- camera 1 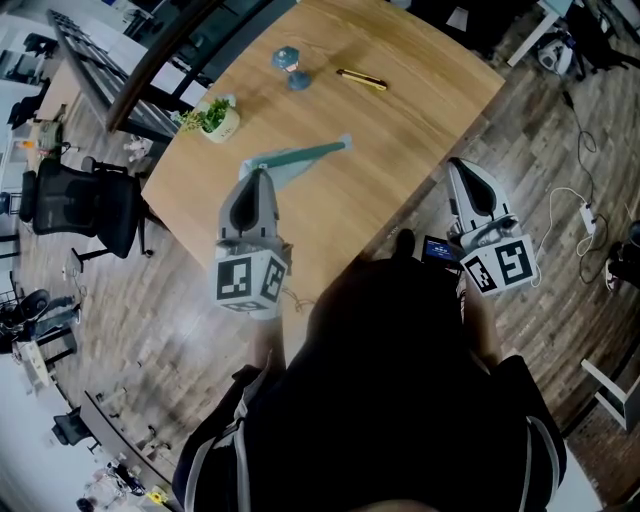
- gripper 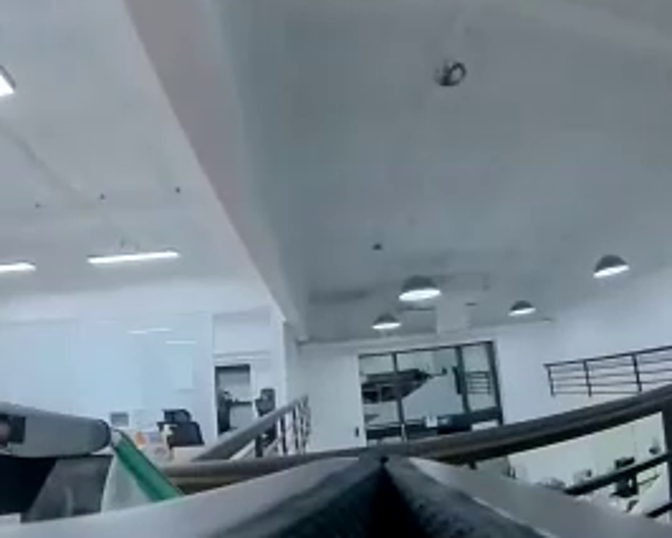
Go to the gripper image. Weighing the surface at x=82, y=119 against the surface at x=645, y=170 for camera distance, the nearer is the surface at x=82, y=119.
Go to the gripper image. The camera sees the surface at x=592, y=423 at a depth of 0.92 m.
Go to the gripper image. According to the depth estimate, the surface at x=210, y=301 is 5.62 m from the camera.
